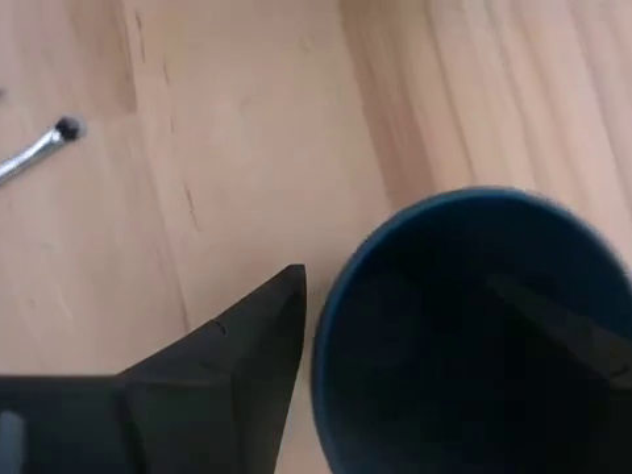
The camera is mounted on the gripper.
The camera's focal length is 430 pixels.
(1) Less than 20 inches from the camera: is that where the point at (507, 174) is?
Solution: yes
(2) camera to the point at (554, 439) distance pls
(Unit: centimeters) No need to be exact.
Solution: about 6 centimeters
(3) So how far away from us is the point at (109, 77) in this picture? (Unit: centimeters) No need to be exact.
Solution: about 22 centimeters
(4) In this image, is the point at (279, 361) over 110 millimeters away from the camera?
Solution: no
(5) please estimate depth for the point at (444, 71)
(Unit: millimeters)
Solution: about 233 millimeters
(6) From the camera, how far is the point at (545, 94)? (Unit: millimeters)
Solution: about 238 millimeters
